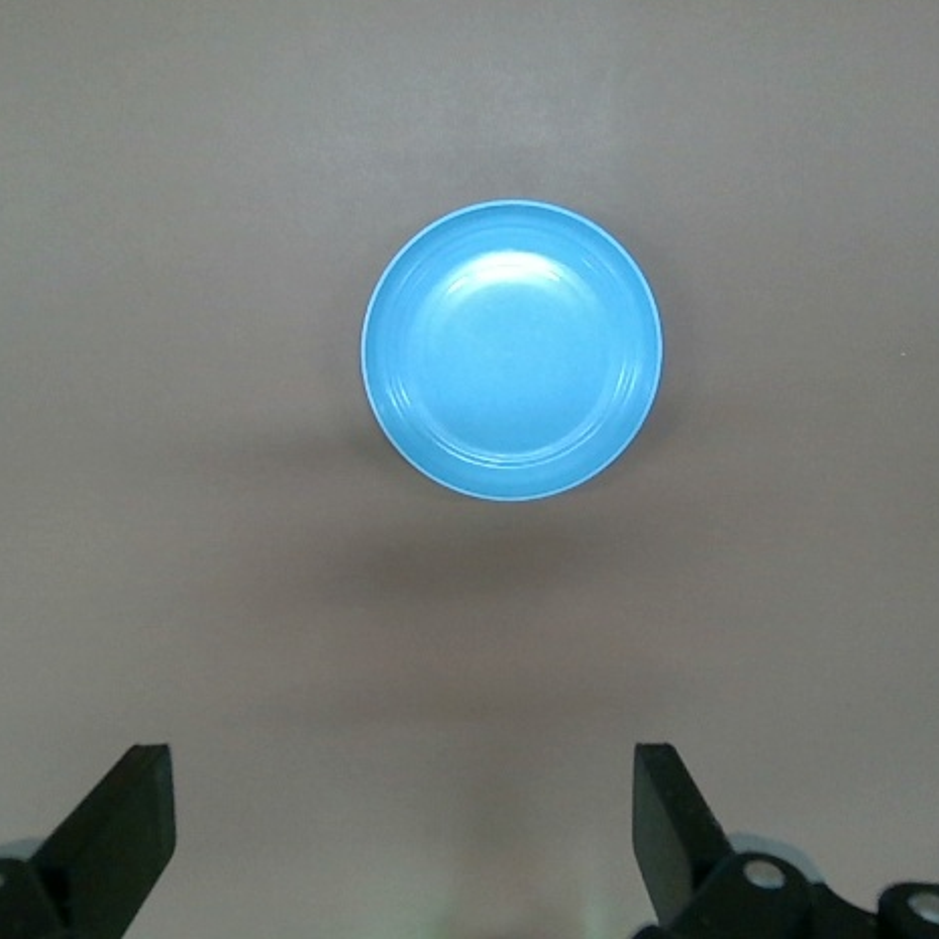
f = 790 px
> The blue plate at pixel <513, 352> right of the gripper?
yes
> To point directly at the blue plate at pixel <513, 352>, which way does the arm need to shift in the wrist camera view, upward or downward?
up
